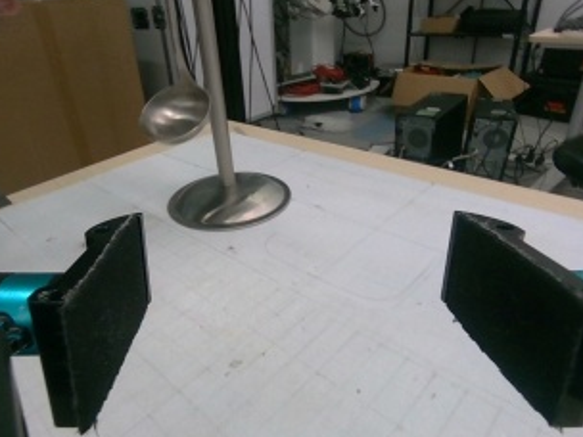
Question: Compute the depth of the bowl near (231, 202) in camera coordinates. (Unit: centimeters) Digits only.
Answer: 47.7

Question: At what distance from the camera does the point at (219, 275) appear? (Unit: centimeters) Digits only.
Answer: 37.1

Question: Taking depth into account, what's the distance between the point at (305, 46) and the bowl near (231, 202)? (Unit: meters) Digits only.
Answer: 3.056

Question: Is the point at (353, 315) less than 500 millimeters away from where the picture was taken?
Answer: Yes.

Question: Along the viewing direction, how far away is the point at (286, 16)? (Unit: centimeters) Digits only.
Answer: 310.1

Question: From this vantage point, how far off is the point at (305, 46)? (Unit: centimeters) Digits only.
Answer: 323.7

